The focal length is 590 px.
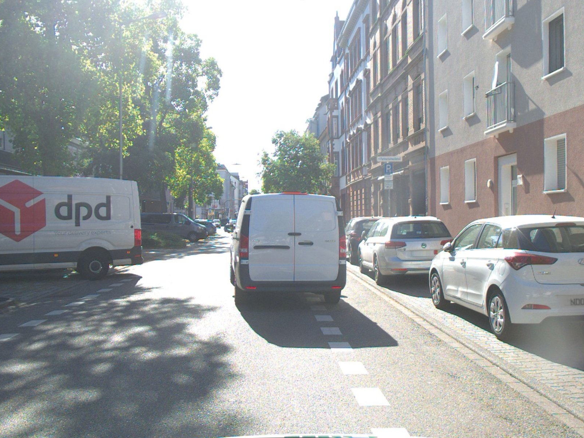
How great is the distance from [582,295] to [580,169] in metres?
7.43

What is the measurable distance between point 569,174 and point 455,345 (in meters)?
8.30

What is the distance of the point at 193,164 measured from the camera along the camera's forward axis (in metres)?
50.8

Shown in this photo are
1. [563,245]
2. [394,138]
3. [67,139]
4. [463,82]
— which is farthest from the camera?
[394,138]

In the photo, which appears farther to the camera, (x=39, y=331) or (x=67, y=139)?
(x=67, y=139)

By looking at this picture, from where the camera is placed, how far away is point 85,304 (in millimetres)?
10892

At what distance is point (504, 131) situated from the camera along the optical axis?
683 inches

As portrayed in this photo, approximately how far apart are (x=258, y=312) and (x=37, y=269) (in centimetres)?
779

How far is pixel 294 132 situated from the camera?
45.8 metres

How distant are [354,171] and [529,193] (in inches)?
1205

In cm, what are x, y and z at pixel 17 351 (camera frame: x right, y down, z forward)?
(-324, 149, 702)

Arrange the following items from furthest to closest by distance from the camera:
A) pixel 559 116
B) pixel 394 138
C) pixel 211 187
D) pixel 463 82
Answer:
pixel 211 187, pixel 394 138, pixel 463 82, pixel 559 116

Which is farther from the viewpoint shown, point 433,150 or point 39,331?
point 433,150

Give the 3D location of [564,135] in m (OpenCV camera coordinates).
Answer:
(6.62, -1.92, 14.22)

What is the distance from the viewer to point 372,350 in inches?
274

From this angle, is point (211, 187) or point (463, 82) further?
point (211, 187)

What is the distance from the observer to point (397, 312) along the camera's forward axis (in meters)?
9.59

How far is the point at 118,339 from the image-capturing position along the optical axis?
294 inches

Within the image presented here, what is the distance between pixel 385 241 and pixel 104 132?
18.8 metres

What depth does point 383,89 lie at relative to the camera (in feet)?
116

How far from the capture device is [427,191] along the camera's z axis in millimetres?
25153

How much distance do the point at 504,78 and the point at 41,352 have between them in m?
15.4

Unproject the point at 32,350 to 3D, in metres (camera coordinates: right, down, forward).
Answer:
(-3.08, 1.49, 7.05)
